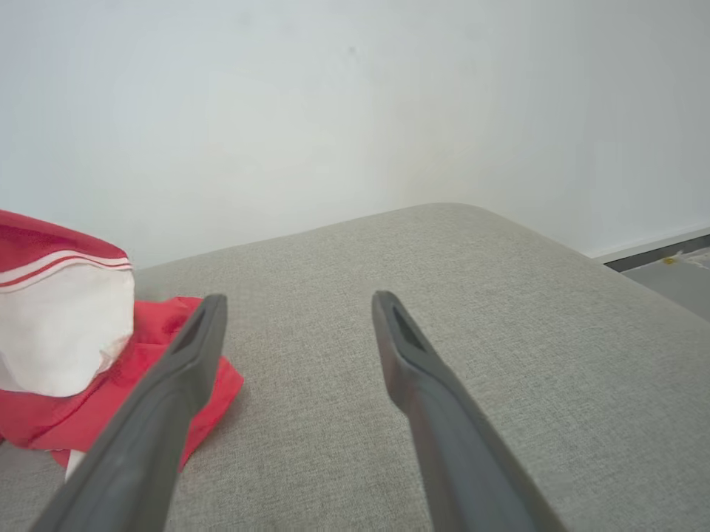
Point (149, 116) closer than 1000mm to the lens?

Yes.

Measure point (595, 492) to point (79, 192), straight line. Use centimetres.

I'd say 66cm.

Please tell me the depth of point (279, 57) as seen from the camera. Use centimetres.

53cm.

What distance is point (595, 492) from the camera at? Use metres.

Around 0.16m.

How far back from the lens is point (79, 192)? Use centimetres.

I'd say 51cm.

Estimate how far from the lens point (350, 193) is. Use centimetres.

About 64cm.

